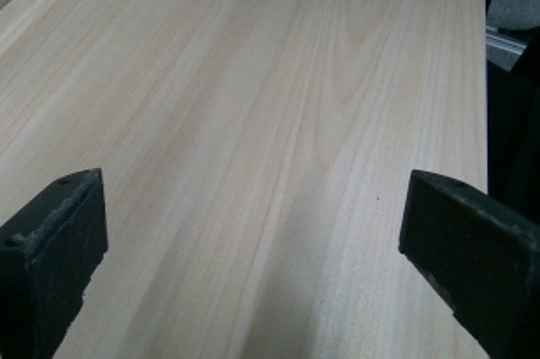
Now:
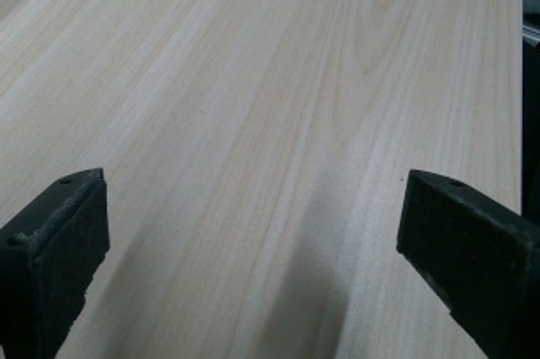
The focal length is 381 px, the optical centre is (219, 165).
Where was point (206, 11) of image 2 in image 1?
[197, 52]
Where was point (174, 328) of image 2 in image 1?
[175, 339]
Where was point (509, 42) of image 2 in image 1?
[474, 70]
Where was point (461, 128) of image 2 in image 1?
[432, 150]
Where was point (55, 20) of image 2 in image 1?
[62, 65]
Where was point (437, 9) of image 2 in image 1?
[407, 41]
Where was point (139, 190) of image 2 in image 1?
[141, 215]
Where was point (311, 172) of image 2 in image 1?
[295, 195]
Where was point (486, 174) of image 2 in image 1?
hidden
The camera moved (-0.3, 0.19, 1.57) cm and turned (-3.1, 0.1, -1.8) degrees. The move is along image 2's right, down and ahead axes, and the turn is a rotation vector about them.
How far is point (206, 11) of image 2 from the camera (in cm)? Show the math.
Same point in image 1: (197, 52)
Lens distortion: small
Without the rotation = (197, 52) rotated by (3.1, -0.1, 1.8) degrees = (200, 29)
Shift in y = 29 - 11 = 18 px
Pixels from centre = 29 - 165 = -136 px
Depth = (focal length × move down - pixels from centre × move ahead) / shift = (381 × 0.19 - (-136) × 1.57) / 18 = (72.39 - (-213.52)) / 18 = 285.91 / 18 = 15.9 cm
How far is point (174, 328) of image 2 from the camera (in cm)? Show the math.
Same point in image 1: (175, 339)
Lens distortion: small
Without the rotation = (175, 339) rotated by (3.1, -0.1, 1.8) degrees = (170, 313)
Shift in y = 313 - 328 = -15 px
Pixels from centre = 313 - 165 = 148 px
Depth = (focal length × move down - pixels from centre × move ahead) / shift = (381 × 0.19 - 148 × 1.57) / (-15) = (72.39 - 232.36) / (-15) = -159.97 / (-15) = 10.7 cm
